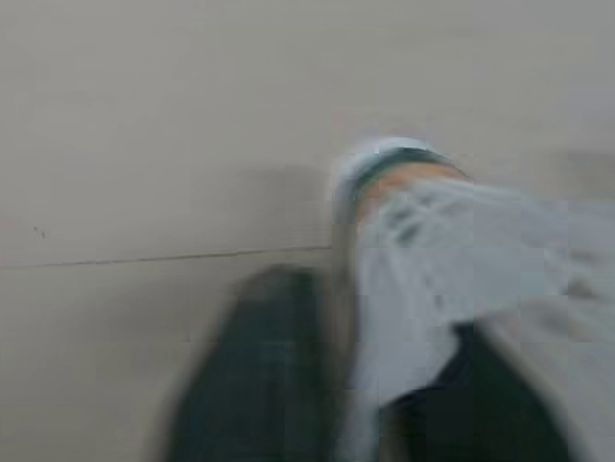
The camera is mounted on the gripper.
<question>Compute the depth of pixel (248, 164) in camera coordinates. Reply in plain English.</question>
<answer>Seen from the camera, pixel (248, 164) lies at a depth of 15.2 centimetres.</answer>
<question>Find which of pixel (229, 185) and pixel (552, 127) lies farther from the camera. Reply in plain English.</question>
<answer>In this photo, of pixel (229, 185) and pixel (552, 127), the more distant one is pixel (552, 127).</answer>
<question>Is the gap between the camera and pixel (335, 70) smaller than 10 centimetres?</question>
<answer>No.</answer>
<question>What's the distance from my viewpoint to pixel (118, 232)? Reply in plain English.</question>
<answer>In camera coordinates, pixel (118, 232) has a depth of 12.7 centimetres.</answer>
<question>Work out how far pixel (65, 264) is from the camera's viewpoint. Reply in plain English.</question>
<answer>Pixel (65, 264) appears at a camera distance of 11.9 centimetres.</answer>
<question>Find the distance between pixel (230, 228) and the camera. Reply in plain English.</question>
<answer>Seen from the camera, pixel (230, 228) lies at a depth of 13.1 centimetres.</answer>
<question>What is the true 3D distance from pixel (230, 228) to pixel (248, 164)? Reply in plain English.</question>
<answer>Pixel (230, 228) and pixel (248, 164) sit about 2.7 centimetres from each other.</answer>
